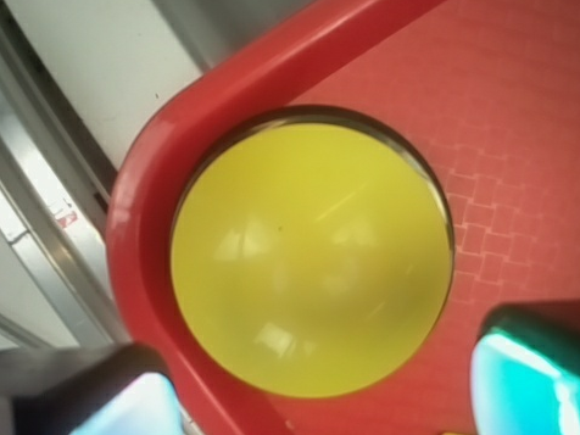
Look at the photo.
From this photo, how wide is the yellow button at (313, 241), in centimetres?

6.8 cm

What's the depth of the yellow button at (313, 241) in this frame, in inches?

3.7 in

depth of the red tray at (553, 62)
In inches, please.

5.0 in

